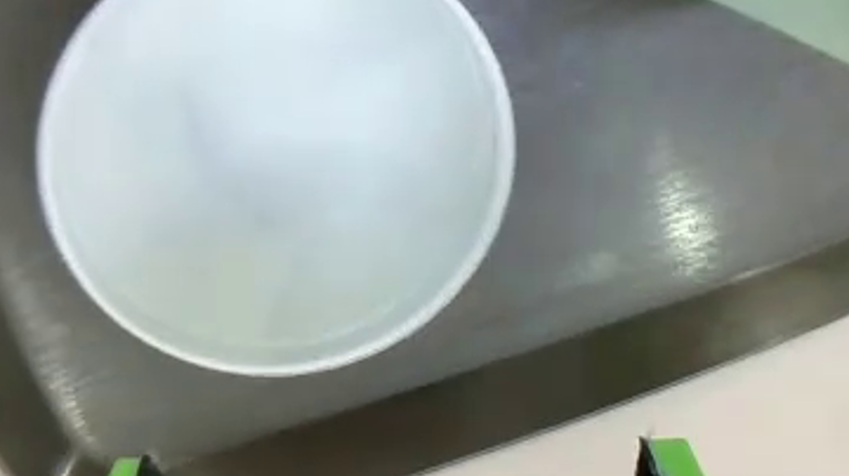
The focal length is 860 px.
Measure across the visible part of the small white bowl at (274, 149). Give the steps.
Physical size ≈ 11.6 cm
Edges: (38, 150), (512, 150)
Apparent size = 512 - 38 = 474 px
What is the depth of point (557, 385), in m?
0.305
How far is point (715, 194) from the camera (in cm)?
30.9
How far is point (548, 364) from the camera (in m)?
0.309
